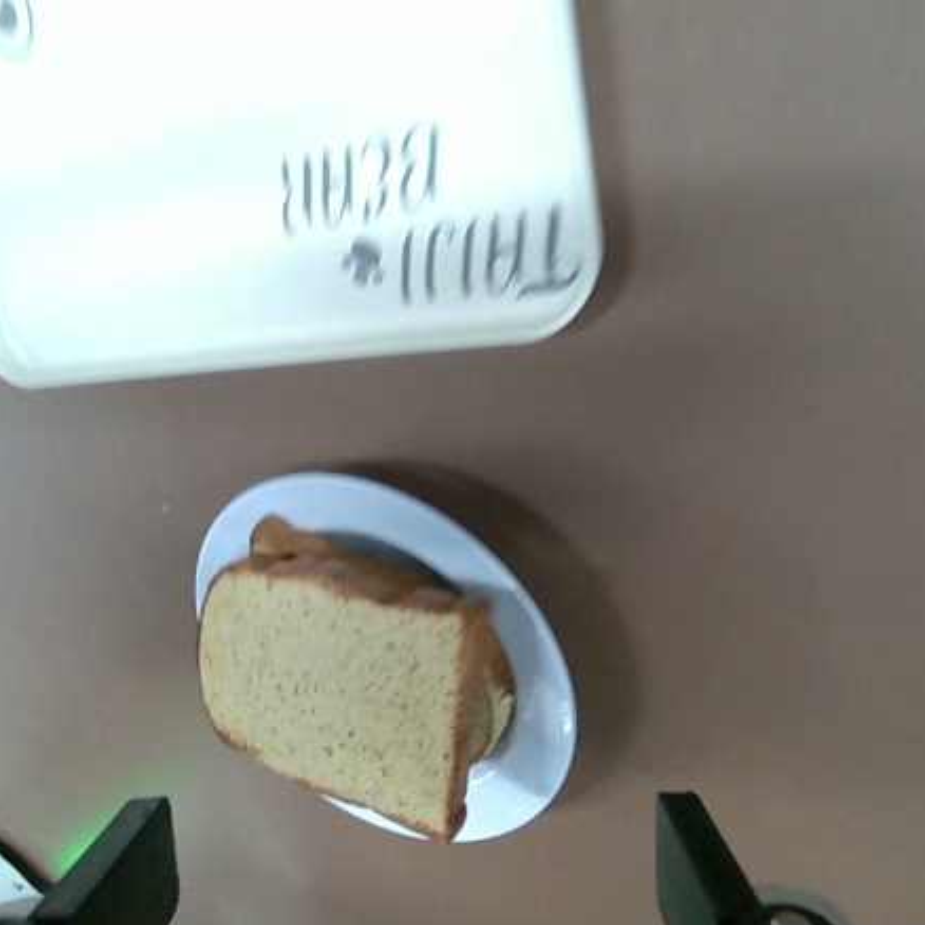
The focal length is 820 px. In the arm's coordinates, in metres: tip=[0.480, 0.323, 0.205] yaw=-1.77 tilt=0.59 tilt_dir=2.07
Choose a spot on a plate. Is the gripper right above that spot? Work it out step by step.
Plate: at (516, 782)
Spot straight below the gripper: (675, 443)
Error right in the picture ≈ -0.051 m
Error up in the picture ≈ -0.181 m
Picture right, in the arm's axes = (cos(yaw), sin(yaw)) = (cos(-1.77), sin(-1.77)) = (-0.198, -0.980)
Picture up, in the arm's axes = (-sin(yaw), cos(yaw)) = (0.980, -0.198)
Move = error right × picture right + error up × picture up = -0.051 × (-0.198, -0.980) + (-0.181) × (0.980, -0.198) = (-0.167, 0.086) m
New position = tip + move = (0.480, 0.323) + (-0.167, 0.086) = (0.313, 0.409) m
Distance to move = √((-0.167)² + 0.086²) = 0.188 m
Lined up (within 0.02 m)? 0.188 ≥ 0.02, so no
